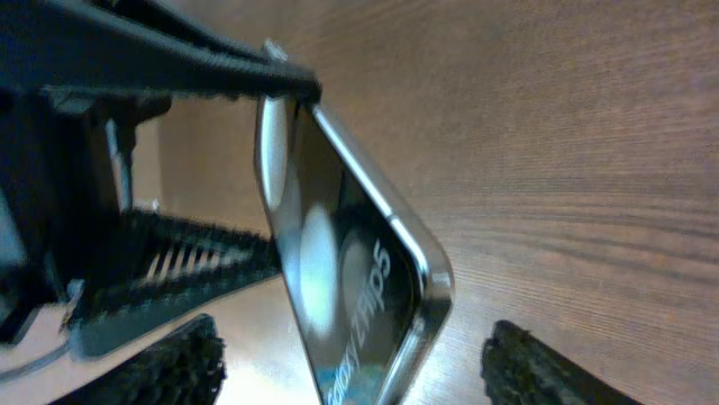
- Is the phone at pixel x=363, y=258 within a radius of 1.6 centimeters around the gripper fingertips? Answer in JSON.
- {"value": false}
